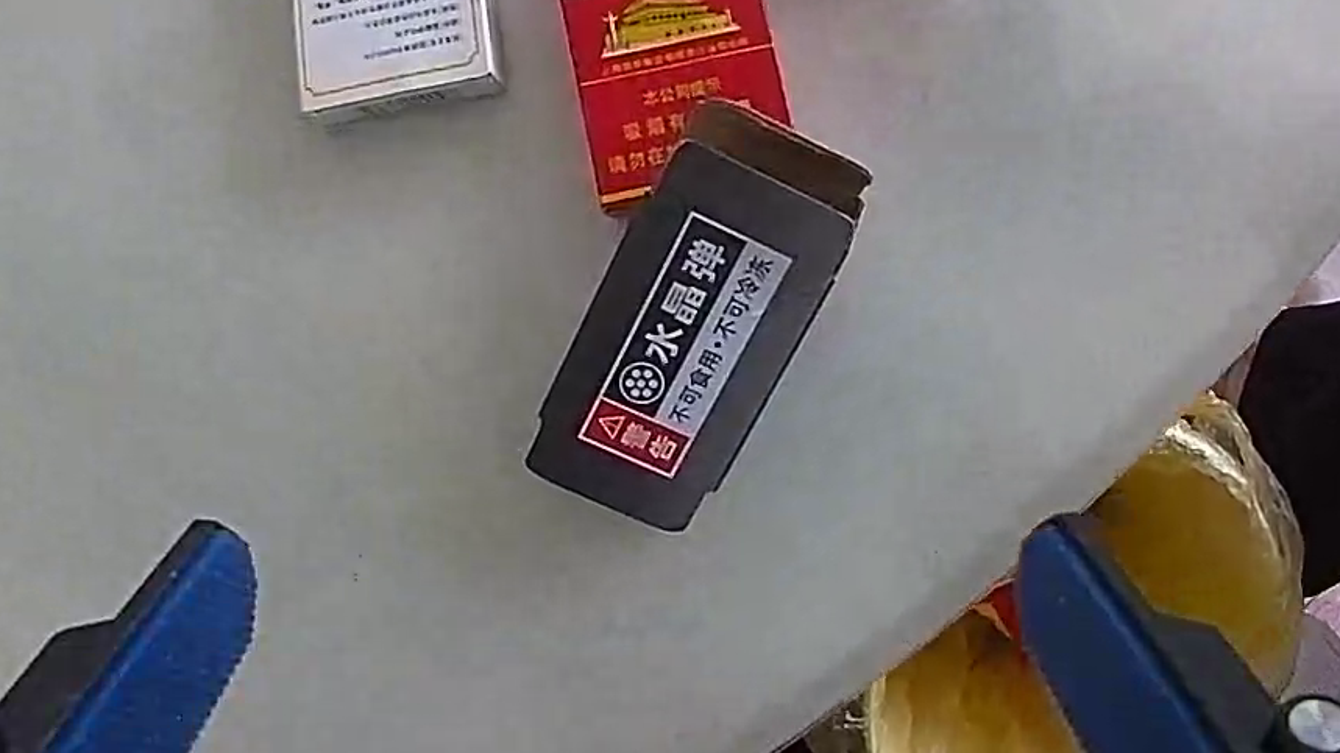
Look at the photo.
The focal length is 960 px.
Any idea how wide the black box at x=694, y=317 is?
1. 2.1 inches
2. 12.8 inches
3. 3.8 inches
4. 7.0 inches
1
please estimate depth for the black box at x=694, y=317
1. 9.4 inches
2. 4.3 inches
1
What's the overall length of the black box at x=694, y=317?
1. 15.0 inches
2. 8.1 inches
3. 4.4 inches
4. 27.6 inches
3
